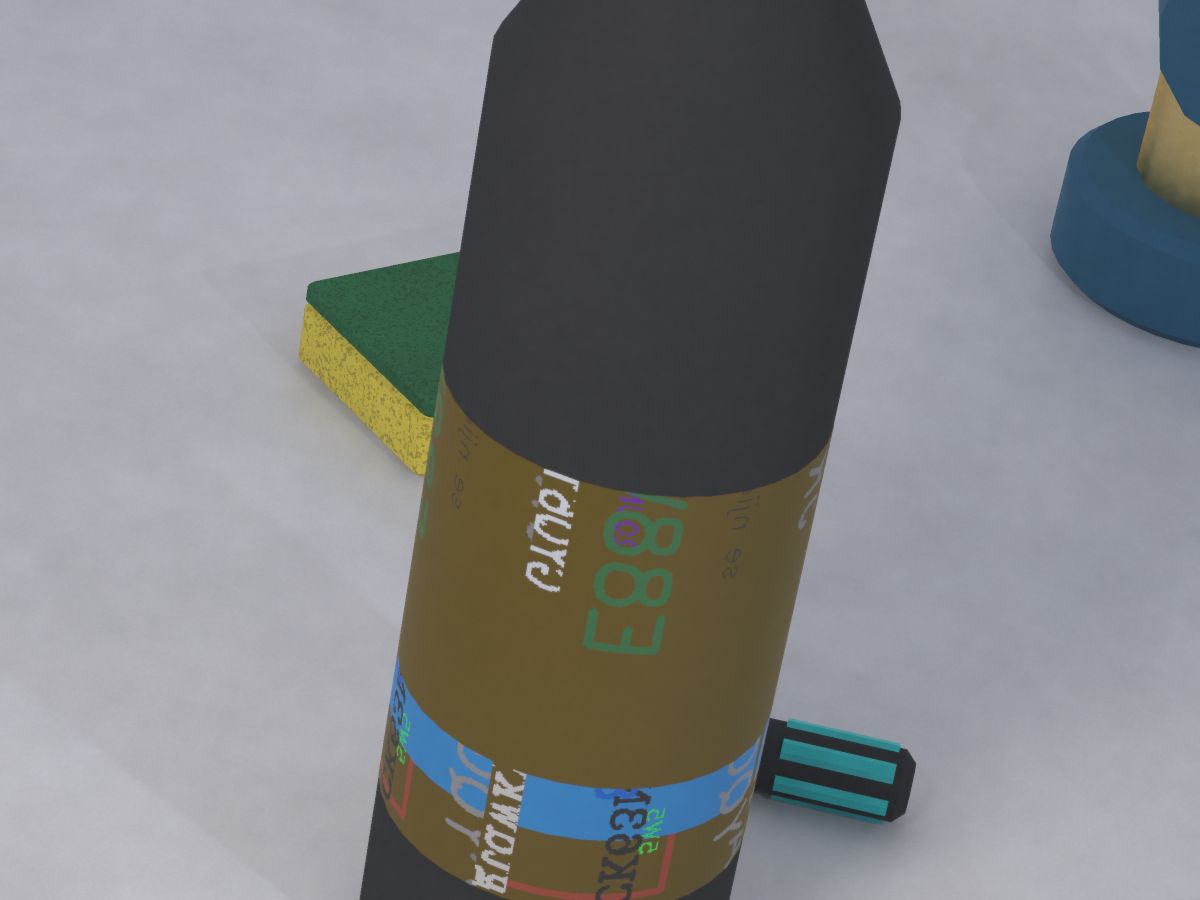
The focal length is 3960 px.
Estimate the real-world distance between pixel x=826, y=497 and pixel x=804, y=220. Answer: About 33.4 cm
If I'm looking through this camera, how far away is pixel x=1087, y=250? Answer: About 125.5 cm
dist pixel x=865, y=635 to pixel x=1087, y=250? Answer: About 21.9 cm
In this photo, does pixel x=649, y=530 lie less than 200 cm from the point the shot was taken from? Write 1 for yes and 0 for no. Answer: 1
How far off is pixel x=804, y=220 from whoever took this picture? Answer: About 81.4 cm
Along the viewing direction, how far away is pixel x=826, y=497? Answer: About 114.2 cm
